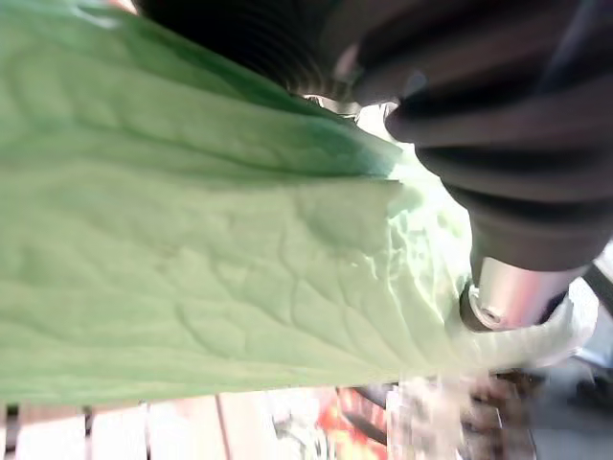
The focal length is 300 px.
| 3D distance between the spot at <161, 238> and the spot at <410, 356> (mm) | 112 |
| measured distance the spot at <220, 147> to the spot at <226, 64> (mm) | 25 |
| closer one (the spot at <226, 64>, the spot at <410, 356>) | spot at <226, 64> |
| estimated depth of the spot at <161, 238> (mm) | 102 |
